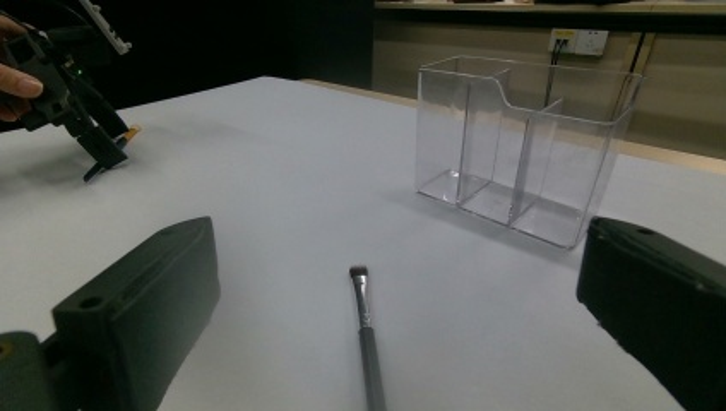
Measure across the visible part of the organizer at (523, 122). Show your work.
Real span ≈ 11.6 cm
Edges: (513, 228), (531, 65)
Span in pixels = √((531 − 513)² + (228 − 65)²) = 164 px
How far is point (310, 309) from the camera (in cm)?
20.2
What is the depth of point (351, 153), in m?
0.390
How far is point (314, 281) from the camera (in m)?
0.221
